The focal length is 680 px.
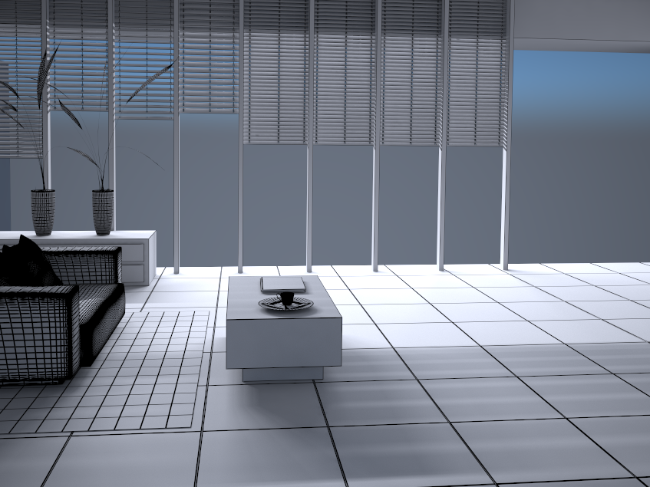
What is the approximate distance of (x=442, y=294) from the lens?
6.23 m

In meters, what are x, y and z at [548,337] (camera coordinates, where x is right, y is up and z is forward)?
(1.59, -0.66, 4.93)

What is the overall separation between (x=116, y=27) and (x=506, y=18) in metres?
4.17

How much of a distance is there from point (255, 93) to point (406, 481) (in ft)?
16.1

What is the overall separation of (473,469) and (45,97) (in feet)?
18.1

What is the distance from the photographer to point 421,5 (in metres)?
7.04

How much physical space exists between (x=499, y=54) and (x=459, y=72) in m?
0.48

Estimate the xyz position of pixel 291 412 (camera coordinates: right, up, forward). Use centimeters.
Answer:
(-17, -85, 353)

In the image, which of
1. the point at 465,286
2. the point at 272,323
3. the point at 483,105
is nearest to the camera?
the point at 272,323

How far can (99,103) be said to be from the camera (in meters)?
6.77

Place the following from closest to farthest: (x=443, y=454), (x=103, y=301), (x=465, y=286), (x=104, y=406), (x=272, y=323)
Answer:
(x=443, y=454), (x=104, y=406), (x=272, y=323), (x=103, y=301), (x=465, y=286)

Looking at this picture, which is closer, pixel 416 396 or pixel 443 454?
pixel 443 454

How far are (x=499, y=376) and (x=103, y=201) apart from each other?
4076mm

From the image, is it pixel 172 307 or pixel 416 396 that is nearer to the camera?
pixel 416 396

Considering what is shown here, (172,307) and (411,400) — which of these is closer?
(411,400)

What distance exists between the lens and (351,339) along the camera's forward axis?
4810mm

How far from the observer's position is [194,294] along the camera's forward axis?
6.11m

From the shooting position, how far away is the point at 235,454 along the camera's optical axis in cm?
307

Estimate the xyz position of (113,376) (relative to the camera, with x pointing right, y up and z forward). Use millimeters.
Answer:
(-1226, -766, 3996)

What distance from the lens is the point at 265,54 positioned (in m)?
6.91

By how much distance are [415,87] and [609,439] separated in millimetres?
4689

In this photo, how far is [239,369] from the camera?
164 inches

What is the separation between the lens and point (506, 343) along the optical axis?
15.6ft
